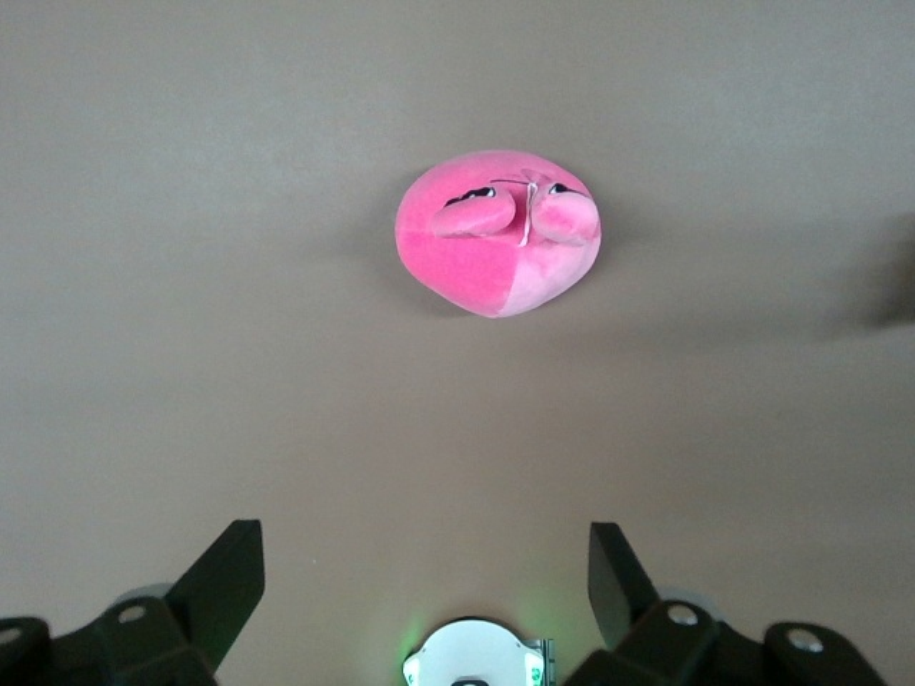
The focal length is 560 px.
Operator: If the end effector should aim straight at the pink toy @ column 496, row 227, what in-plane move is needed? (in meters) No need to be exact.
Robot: right 0.04m / up 0.13m
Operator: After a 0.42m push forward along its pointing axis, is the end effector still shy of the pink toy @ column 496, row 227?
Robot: no
